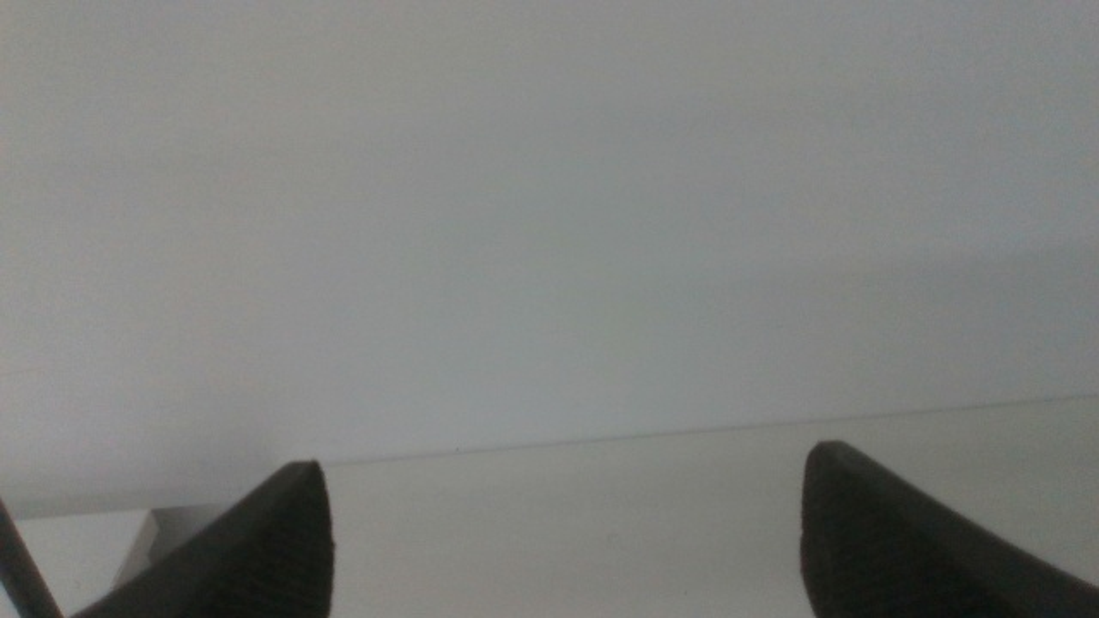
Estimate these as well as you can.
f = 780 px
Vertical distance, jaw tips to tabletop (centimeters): 39.3
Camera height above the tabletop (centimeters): 47.8
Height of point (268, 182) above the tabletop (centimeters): 27.8
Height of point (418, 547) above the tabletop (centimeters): 0.0
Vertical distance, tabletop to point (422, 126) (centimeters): 31.0
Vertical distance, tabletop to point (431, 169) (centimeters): 27.7
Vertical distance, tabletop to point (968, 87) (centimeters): 30.3
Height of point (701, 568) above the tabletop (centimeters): 0.0
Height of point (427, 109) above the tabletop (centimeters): 32.2
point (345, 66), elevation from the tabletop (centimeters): 35.7
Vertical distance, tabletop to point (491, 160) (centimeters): 28.0
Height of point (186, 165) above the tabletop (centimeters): 29.6
